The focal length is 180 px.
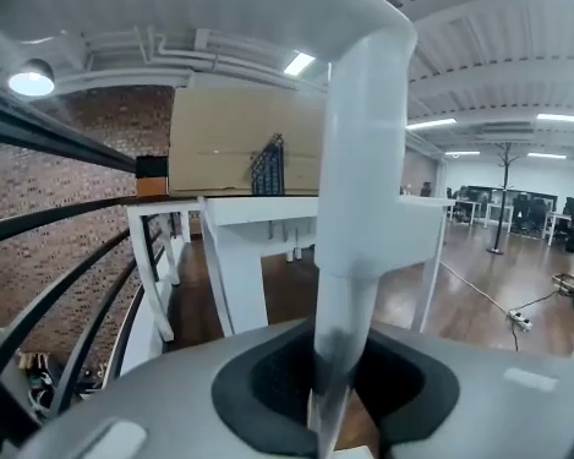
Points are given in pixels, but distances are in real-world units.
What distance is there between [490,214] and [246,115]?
6.414 meters

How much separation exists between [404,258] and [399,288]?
60.43 inches

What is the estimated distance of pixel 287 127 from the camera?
0.642 ft

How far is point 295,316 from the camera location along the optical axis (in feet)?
3.407

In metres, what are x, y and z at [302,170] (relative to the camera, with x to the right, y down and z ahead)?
(0.017, -0.068, 0.207)

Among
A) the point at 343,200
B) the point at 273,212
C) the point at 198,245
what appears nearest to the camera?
the point at 343,200

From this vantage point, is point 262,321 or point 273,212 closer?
point 273,212

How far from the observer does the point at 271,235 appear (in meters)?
0.213

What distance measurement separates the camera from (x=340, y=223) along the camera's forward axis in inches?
2.42

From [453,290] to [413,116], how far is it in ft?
13.926

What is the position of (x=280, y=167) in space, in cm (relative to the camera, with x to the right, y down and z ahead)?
(-0.8, -7.0, 20.5)

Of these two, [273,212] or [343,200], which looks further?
[273,212]

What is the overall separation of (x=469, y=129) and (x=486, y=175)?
4.821 ft

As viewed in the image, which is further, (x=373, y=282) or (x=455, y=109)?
(x=455, y=109)

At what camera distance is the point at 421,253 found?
2.59 inches

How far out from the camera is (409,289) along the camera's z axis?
121.9cm

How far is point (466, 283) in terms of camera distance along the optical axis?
112.8 centimetres

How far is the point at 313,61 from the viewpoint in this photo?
86.80 inches

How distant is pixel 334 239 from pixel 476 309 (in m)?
1.591

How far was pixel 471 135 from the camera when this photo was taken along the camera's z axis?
299.1 cm

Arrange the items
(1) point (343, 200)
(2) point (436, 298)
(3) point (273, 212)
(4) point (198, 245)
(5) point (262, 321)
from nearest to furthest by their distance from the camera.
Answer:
(1) point (343, 200)
(3) point (273, 212)
(5) point (262, 321)
(2) point (436, 298)
(4) point (198, 245)

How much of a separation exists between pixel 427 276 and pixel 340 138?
31.51 inches

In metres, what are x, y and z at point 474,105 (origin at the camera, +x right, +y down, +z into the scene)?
(3.747, -2.732, 2.205)
